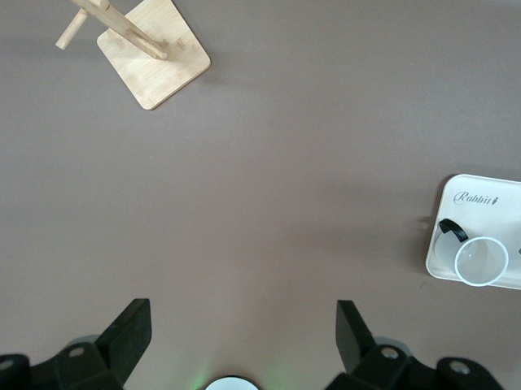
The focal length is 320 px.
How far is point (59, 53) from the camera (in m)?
0.607
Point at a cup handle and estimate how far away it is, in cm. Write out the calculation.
Position in the image: (448, 225)
Opposite edges: (439, 222), (467, 236)
Apparent size = √((467 − 439)² + (236 − 222)²) = 31 px
True size ≈ 5.5 cm
Distance = focal length × true size ÷ apparent size = 320 × 5.5 ÷ 31 = 56.8 cm
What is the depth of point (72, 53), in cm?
60.6
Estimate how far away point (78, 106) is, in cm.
62.3
